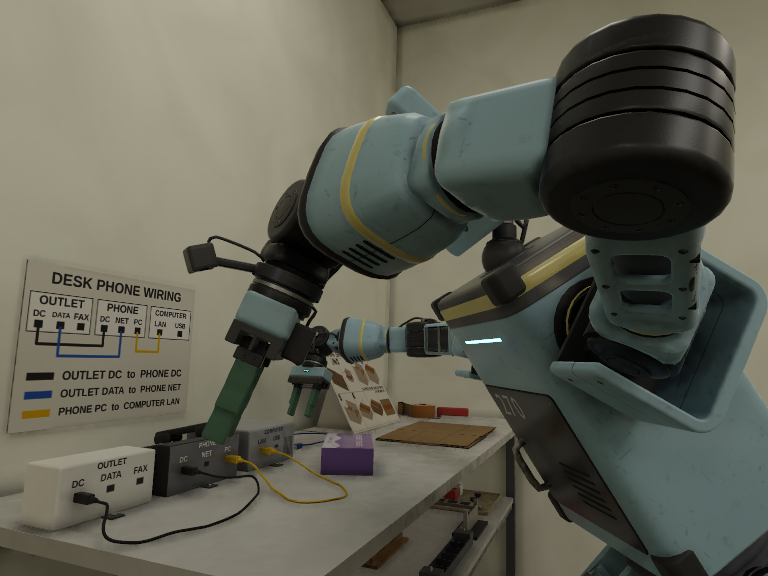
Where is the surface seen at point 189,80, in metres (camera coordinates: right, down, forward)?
(-0.487, -0.519, 1.315)

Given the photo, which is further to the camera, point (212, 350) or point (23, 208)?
point (212, 350)

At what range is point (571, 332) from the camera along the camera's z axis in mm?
618

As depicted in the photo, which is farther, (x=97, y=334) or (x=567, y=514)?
(x=97, y=334)

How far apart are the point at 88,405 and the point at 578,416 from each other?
0.906 m

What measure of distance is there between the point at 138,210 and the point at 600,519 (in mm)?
1069

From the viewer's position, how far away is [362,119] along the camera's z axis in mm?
2299

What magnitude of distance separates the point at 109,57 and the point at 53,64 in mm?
139

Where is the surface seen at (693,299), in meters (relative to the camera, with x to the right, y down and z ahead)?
(0.239, 0.009, 0.406)

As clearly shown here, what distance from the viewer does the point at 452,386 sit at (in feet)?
7.808

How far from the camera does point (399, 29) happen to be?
2.732 m

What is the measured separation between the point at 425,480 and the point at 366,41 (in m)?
1.983

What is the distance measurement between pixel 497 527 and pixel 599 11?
221.2 cm

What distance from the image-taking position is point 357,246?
0.405 meters

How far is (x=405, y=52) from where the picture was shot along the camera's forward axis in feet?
8.860

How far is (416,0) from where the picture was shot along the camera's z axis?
2524 mm

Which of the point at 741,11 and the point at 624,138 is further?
the point at 741,11

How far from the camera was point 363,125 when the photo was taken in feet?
1.318

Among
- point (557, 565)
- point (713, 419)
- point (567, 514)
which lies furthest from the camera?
point (557, 565)

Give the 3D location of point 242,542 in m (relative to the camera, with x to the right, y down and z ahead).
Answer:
(-0.186, 0.334, 0.690)

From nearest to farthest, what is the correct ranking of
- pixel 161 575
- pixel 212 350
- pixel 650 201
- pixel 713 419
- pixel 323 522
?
1. pixel 650 201
2. pixel 713 419
3. pixel 161 575
4. pixel 323 522
5. pixel 212 350

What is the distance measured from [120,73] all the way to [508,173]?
1.108 m

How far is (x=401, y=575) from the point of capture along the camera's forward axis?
1.357 meters
